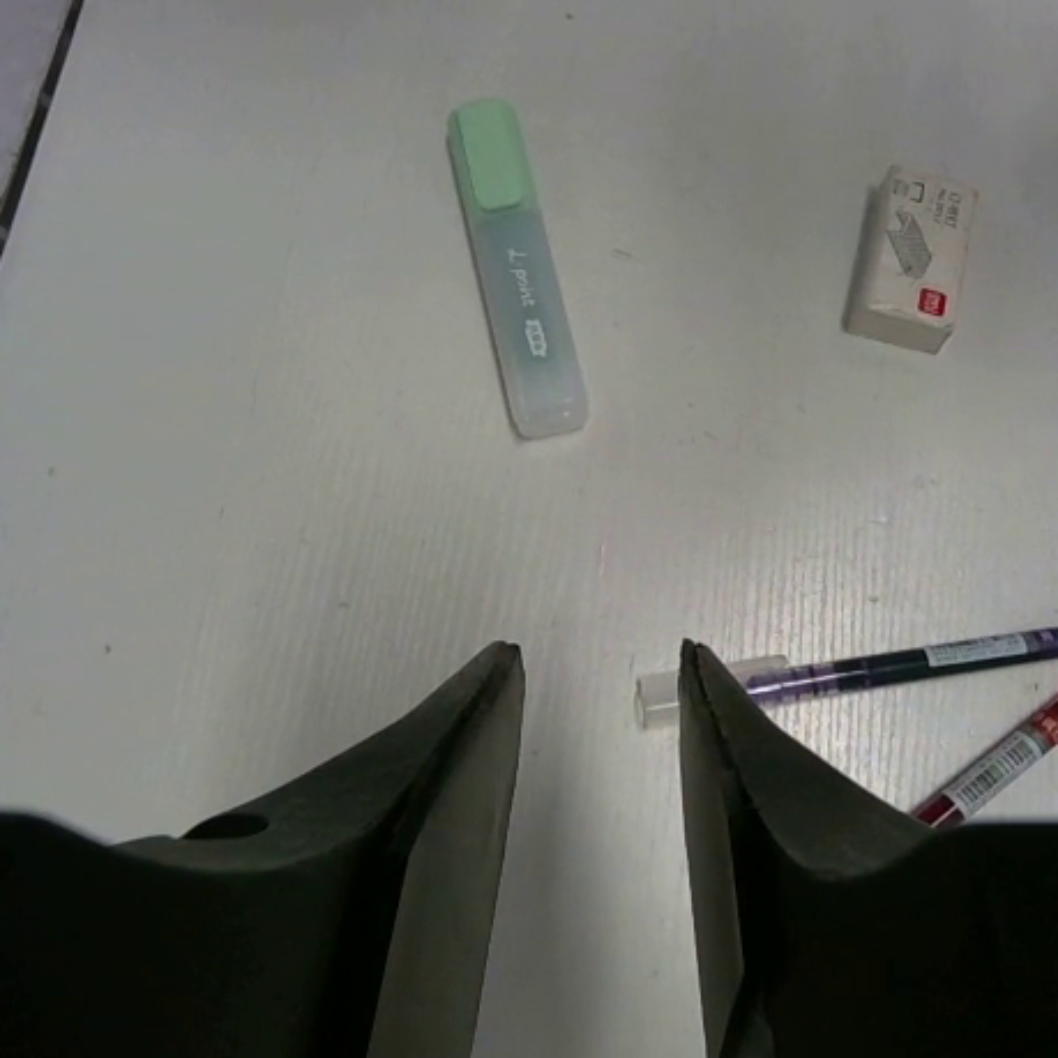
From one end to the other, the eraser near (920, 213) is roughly two inches.
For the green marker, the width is one inch.
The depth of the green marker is eleven inches.
